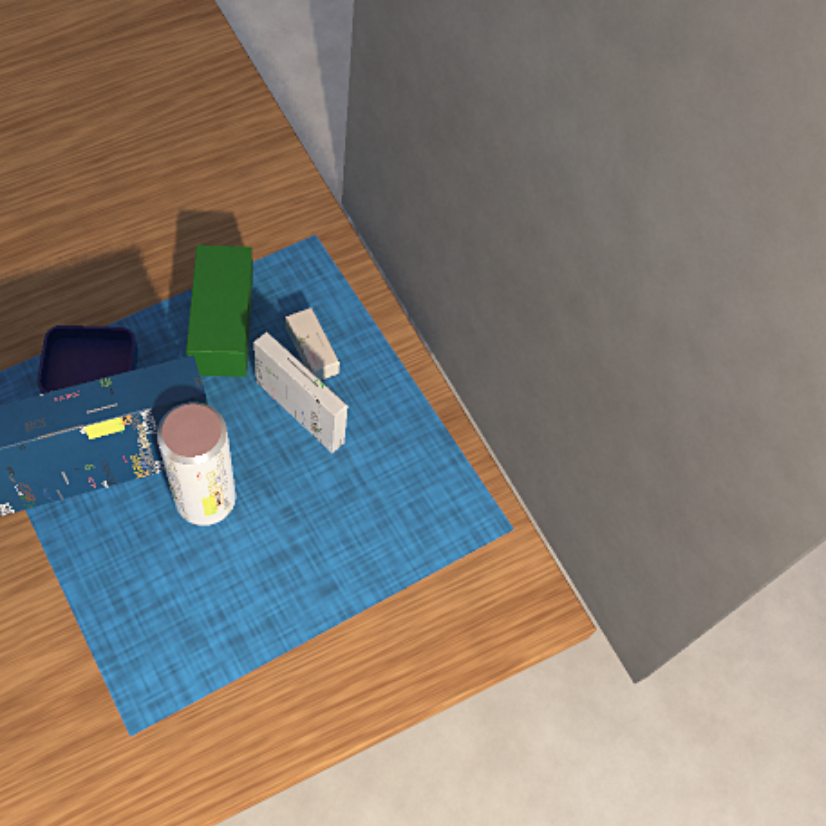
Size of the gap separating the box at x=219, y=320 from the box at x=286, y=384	11mm
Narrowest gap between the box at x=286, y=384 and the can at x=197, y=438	84mm
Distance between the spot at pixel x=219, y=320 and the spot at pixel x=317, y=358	95mm
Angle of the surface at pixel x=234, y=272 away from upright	90°
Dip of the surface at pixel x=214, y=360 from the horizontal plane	89°
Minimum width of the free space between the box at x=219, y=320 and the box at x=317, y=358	34mm
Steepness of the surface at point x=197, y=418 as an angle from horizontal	0°
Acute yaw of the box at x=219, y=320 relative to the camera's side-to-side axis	89°
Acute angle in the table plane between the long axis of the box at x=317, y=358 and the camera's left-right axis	64°
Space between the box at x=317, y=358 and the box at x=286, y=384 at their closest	22mm
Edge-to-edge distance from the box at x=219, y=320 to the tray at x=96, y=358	51mm
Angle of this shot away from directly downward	28°
